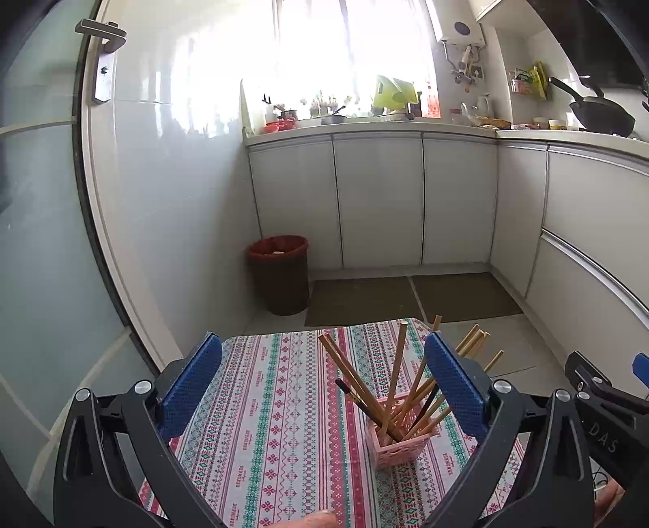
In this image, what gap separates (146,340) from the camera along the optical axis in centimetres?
35.2

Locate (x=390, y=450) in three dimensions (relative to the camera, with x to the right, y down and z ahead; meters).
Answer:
(0.079, 0.219, 0.231)

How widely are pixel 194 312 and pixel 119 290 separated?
0.380m

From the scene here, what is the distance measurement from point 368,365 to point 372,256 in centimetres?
81.1

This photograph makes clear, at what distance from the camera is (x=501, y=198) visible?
950 millimetres

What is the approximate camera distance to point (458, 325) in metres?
0.883

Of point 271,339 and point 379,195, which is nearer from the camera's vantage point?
point 271,339

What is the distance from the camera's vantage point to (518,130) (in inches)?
25.96

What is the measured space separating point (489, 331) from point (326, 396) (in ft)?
2.514

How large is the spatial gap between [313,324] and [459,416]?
3.142ft

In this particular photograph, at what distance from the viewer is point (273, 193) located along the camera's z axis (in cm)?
112.2

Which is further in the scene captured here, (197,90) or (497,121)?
(497,121)

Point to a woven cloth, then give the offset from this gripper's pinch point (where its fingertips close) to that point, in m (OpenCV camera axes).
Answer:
(280, 410), offset (-0.077, 0.220, 0.253)

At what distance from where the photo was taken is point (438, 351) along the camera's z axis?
3.69 inches

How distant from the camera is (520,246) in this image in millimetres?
828

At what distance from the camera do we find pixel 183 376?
7.3cm

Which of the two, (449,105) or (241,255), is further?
(449,105)

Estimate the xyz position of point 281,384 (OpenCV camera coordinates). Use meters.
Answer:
(-0.081, 0.227, 0.437)

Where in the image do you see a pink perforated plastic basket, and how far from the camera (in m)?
(400, 447), 0.223 m
